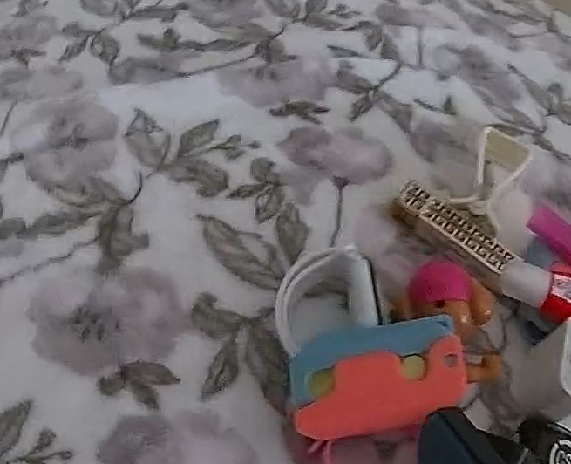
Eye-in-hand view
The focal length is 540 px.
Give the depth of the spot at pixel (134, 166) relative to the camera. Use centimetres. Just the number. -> 29.6
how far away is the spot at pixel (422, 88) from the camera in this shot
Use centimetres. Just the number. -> 36.0
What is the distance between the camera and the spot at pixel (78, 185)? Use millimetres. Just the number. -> 284
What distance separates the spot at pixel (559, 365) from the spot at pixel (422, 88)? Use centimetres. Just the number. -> 21.5
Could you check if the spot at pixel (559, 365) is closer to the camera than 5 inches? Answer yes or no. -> no
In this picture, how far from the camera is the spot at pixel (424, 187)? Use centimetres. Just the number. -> 29.4
